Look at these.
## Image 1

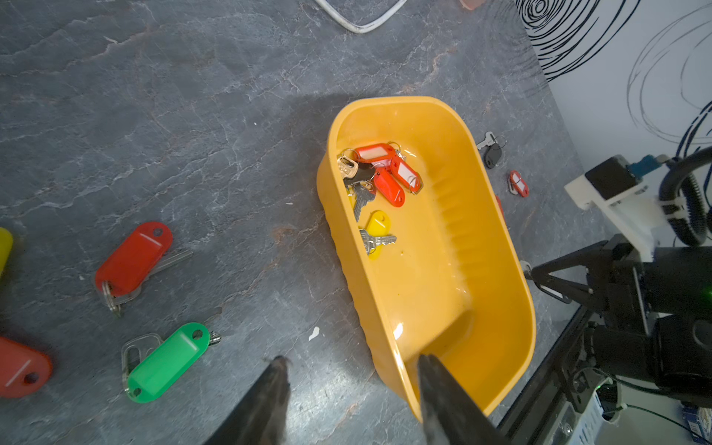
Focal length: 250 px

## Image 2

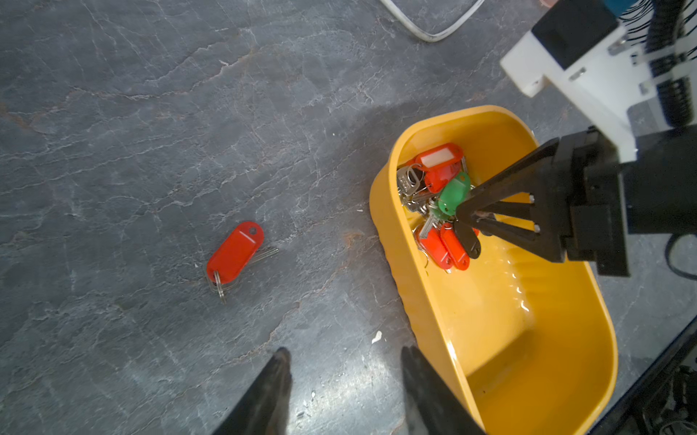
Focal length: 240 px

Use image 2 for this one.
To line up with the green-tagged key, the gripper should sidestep right.
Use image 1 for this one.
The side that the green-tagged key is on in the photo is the left.
